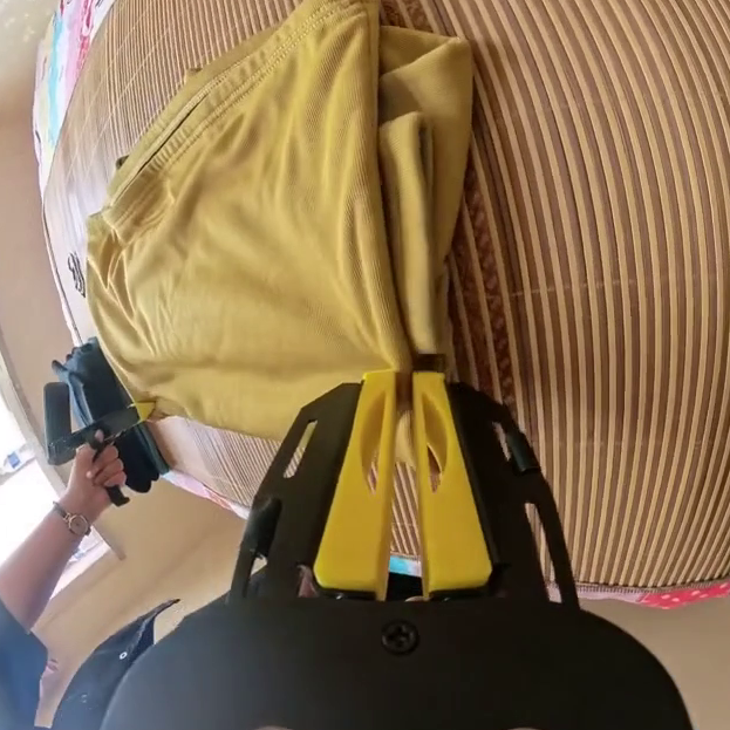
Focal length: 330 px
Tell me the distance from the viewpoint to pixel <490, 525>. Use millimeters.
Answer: It's about 64mm away.
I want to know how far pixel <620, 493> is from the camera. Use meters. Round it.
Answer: Pixel <620, 493> sits about 0.13m away.
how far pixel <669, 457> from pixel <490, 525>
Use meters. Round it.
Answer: Best guess: 0.12m.
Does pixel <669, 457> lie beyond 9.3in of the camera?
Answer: no
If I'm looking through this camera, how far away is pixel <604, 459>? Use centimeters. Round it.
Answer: I'd say 13cm.
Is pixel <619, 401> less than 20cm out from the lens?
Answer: yes
